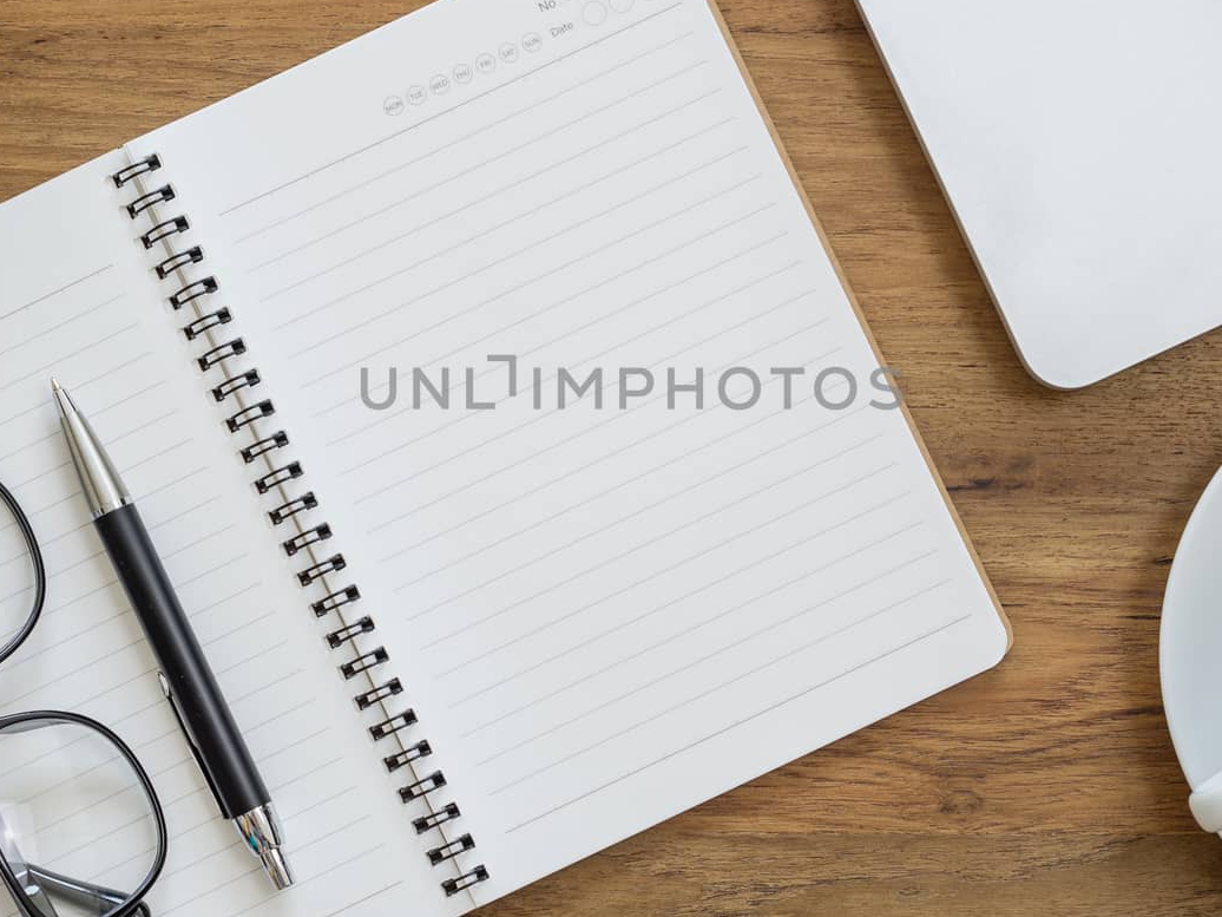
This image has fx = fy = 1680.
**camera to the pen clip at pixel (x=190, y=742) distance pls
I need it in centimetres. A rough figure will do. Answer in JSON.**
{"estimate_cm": 43}

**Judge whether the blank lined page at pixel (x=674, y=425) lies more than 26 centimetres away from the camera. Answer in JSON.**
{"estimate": true}

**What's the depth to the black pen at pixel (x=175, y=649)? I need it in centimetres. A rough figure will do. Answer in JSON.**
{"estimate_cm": 42}

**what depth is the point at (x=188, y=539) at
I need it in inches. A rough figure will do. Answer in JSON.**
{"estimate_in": 17}

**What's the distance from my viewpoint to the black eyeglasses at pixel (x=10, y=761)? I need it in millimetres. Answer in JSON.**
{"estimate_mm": 432}

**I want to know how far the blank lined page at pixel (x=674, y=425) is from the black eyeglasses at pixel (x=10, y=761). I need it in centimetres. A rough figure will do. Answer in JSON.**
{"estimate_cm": 19}

